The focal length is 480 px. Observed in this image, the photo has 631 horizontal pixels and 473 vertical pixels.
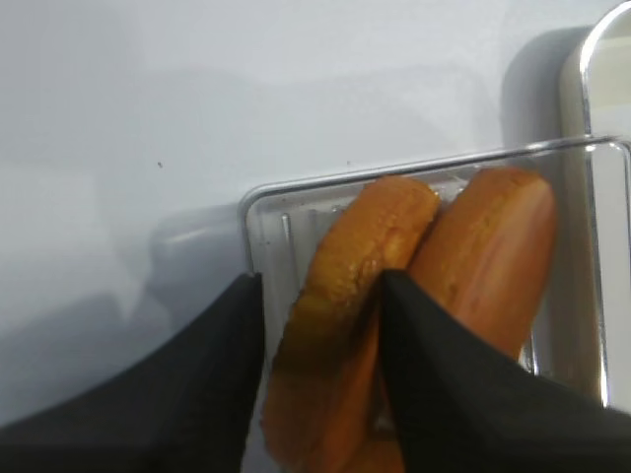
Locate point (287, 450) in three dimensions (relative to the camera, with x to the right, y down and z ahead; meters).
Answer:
(-0.008, 0.061, 0.125)

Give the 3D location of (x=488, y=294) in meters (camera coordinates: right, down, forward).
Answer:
(0.049, 0.023, 0.139)

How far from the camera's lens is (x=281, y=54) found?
189 mm

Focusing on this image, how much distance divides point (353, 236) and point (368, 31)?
109 mm

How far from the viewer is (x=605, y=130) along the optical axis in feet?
0.68

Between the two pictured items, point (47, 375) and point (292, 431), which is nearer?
point (292, 431)

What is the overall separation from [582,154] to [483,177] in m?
0.07

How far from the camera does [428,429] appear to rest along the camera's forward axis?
3.10 inches

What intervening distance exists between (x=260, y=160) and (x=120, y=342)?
0.301ft

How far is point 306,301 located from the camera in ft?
0.38

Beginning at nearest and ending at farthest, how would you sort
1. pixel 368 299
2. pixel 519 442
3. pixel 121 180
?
pixel 519 442
pixel 368 299
pixel 121 180

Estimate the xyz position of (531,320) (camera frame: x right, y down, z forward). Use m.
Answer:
(0.082, 0.041, 0.185)

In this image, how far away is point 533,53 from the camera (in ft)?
0.67

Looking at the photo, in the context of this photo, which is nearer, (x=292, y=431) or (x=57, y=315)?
(x=292, y=431)

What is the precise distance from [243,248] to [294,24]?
0.09m

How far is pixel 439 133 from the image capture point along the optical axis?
0.20 metres

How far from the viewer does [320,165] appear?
19.6cm

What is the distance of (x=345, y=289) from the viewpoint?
0.11 m

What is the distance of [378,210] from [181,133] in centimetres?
9.8

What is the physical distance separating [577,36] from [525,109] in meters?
0.04

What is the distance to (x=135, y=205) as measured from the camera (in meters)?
0.19

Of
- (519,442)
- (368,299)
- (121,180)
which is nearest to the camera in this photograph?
(519,442)

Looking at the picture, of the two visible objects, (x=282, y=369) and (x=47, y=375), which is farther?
(x=47, y=375)
